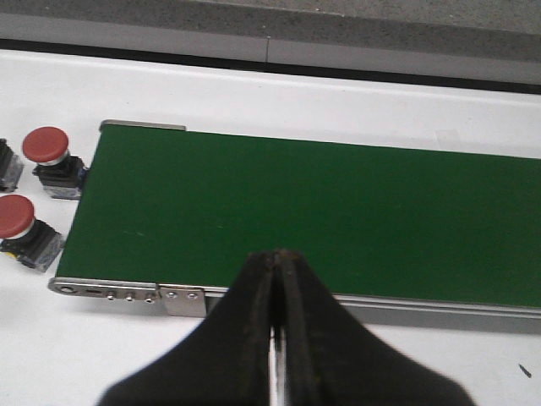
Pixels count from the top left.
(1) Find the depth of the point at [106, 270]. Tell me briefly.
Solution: Along the camera's viewing axis, the point at [106, 270] is 313 mm out.
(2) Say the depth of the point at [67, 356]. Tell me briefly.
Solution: In camera coordinates, the point at [67, 356] has a depth of 343 mm.
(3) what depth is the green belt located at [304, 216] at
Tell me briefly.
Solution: The green belt located at [304, 216] appears at a camera distance of 355 mm.
